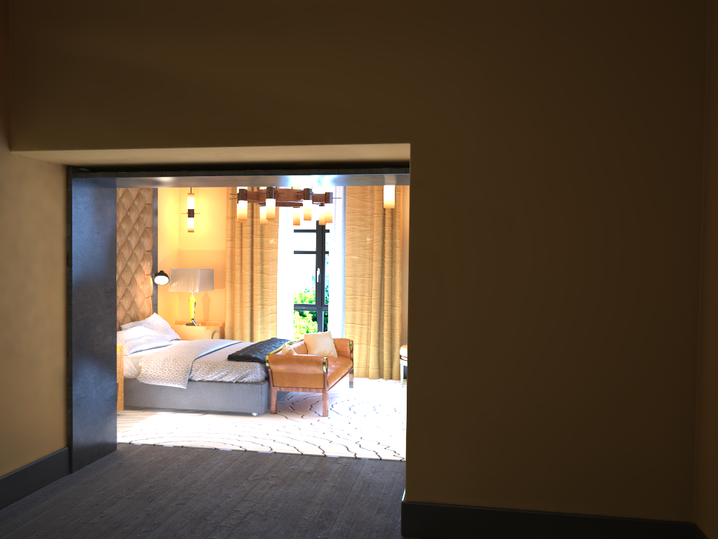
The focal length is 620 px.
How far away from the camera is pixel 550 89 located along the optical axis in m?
3.31

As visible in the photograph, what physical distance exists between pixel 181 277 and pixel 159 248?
1.81 feet

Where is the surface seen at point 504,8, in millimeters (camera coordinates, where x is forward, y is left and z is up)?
(3342, -782, 1475)

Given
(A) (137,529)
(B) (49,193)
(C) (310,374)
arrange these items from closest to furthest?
(A) (137,529)
(B) (49,193)
(C) (310,374)

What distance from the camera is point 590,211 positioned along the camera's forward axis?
10.8ft

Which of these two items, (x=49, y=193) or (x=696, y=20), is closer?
(x=696, y=20)

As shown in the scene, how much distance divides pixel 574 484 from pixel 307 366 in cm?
324

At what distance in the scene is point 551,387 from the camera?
11.0 ft

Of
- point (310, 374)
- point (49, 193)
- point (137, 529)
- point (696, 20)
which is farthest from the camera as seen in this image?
point (310, 374)

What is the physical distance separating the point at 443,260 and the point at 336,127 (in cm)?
96

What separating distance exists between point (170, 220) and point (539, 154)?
6332 mm

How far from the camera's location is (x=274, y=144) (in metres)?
3.58

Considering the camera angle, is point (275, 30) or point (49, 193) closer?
point (275, 30)

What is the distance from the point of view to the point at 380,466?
4703 mm

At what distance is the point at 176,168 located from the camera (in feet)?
14.8

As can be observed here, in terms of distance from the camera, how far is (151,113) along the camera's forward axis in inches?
145

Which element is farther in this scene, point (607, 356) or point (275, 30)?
point (275, 30)

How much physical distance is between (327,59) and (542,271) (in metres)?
1.68

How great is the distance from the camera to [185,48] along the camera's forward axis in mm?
3650

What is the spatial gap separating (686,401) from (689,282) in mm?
623

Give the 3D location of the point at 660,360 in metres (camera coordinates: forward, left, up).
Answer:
(3.26, -1.58, -0.41)

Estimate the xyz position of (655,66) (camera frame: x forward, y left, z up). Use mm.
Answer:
(3225, -1541, 1121)

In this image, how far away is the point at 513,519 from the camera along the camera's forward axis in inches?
134
